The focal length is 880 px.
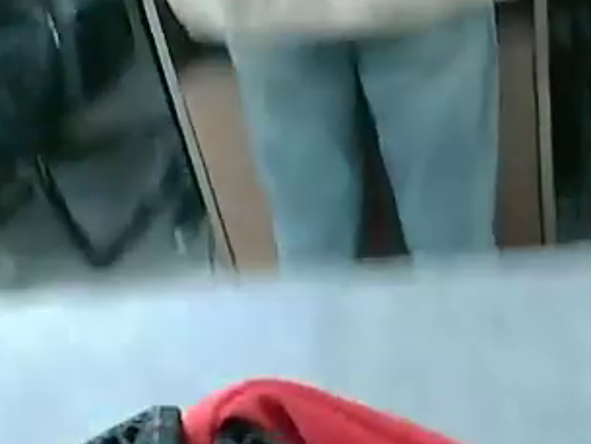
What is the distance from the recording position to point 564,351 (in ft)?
1.815

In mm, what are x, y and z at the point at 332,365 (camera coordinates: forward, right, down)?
(577, 24, 94)

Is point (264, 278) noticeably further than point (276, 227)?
No

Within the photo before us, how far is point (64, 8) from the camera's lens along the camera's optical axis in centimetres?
179.1

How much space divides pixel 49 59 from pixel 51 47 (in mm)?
25

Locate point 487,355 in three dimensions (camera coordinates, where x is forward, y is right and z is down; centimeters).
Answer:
(56.1, 12.0, 8.4)

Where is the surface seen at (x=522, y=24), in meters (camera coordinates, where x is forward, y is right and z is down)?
(1.164, 0.285, -0.249)

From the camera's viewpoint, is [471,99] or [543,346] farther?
[471,99]

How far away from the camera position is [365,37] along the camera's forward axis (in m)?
1.032

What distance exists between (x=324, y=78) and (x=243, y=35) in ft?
0.352

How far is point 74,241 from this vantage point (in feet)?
6.084

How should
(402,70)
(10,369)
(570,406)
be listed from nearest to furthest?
(570,406) < (10,369) < (402,70)

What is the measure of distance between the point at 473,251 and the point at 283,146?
0.285 metres

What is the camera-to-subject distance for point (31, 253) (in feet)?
6.438

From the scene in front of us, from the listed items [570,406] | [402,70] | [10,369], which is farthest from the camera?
[402,70]

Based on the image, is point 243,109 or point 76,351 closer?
point 76,351

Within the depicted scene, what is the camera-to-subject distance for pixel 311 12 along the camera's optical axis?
0.994 meters

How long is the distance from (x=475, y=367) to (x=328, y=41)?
56.5cm

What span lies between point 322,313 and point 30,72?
133.9 centimetres

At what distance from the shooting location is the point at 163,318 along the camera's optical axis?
0.647 meters

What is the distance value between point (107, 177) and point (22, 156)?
15.75 inches

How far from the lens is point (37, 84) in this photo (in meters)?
1.770

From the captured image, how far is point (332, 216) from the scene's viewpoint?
1148mm
